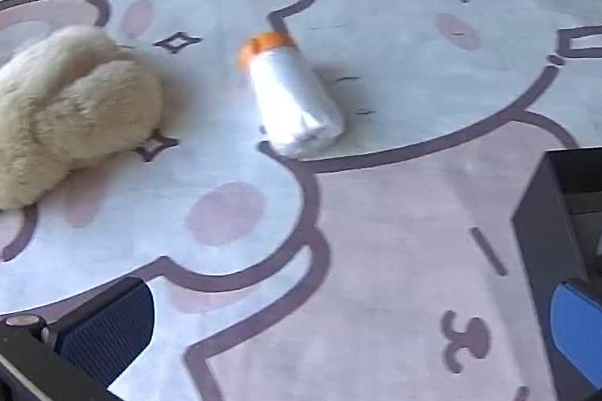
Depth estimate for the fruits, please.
no fruits in this image

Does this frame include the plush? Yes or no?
yes

